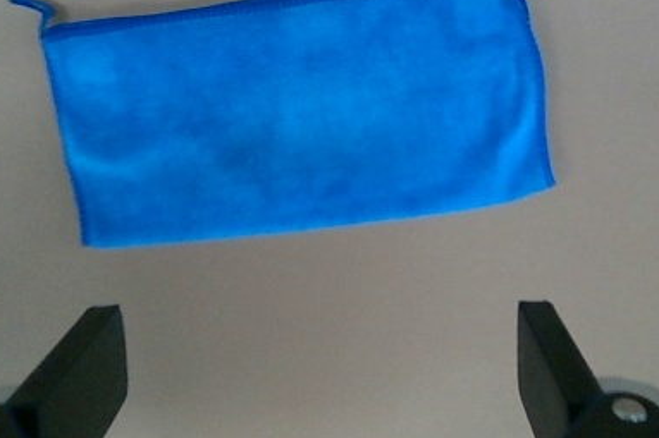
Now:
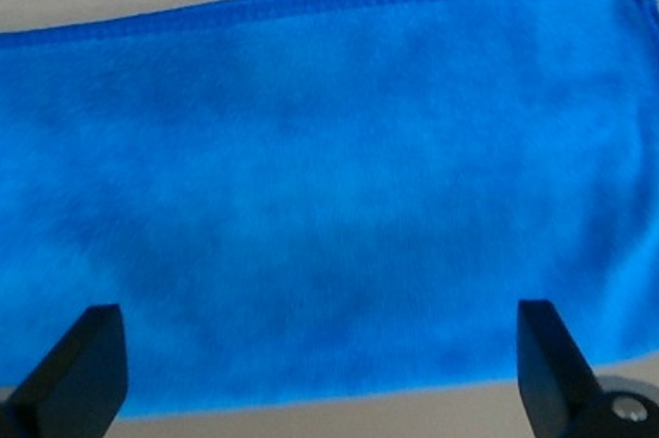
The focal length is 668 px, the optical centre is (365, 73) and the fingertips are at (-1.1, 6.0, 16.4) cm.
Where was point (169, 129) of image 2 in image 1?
[242, 70]
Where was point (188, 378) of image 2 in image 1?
[255, 215]
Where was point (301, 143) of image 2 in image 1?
[319, 76]
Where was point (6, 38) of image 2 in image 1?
[146, 19]
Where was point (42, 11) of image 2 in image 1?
[166, 0]
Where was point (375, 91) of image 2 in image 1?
[362, 46]
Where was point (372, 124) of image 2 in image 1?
[360, 65]
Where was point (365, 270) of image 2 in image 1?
[358, 151]
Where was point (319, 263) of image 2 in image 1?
[331, 147]
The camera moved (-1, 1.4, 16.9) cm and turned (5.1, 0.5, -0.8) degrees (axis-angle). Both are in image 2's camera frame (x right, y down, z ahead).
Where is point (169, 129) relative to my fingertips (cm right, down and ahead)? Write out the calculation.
In image 1: (242, 70)
Lens distortion: small
Corrected for the turn = (242, 70) rotated by (-5.1, -0.5, 0.8) degrees = (235, 128)
Parallax in x = 235 - 169 = 66 px
Pixels from centre = 235 - 365 = -130 px
Depth = (focal length * move right - pixels from centre * move ahead) / parallax = (668 * (-1) - (-130) * 16.9) / 66 = (-668 - (-2197)) / 66 = 1529 / 66 = 23.2 cm
Right of the camera = (x - centre x) * depth / focal length = (169 - 365) * 23.2 / 668 = -6.8 cm
Down from the camera = (y - centre y) * depth / focal length = (129 - 73) * 23.2 / 668 = 1.9 cm
From the fingertips = (right, down, depth) - fingertips = (-6.8, 1.9, 23.2) - (-1.1, 6.0, 16.4) = (-5.7, -4.1, 6.8) cm
Between the fingers? no
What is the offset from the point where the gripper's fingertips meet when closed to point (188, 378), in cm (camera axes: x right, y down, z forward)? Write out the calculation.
In image 1: (255, 215)
Lens distortion: small
Corrected for the turn = (255, 215) rotated by (-5.1, -0.5, 0.8) degrees = (244, 277)
Parallax in y = 277 - 378 = -101 px
Pixels from centre = 277 - 73 = 204 px
Depth = (focal length * move down - pixels from centre * move ahead) / parallax = (668 * 1.4 - 204 * 16.9) / (-101) = (935.2 - 3447.6) / (-101) = -2512.4 / (-101) = 24.9 cm
Right of the camera ~ -6.7 cm
Down from the camera ~ 11.6 cm
From the fingertips = (right, down, depth) - fingertips = (-6.7, 11.6, 24.9) - (-1.1, 6.0, 16.4) = (-5.6, 5.6, 8.5) cm
Between the fingers? no
